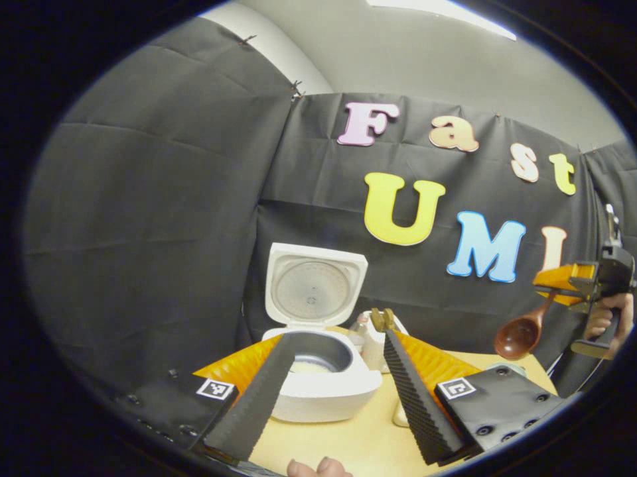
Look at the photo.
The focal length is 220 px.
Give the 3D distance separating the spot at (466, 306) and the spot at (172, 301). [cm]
128.4 cm

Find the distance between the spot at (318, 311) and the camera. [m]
0.572 m

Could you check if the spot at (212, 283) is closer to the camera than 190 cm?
yes

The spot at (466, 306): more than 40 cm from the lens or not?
yes

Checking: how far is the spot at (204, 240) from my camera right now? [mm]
820 mm

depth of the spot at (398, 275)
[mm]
869 mm

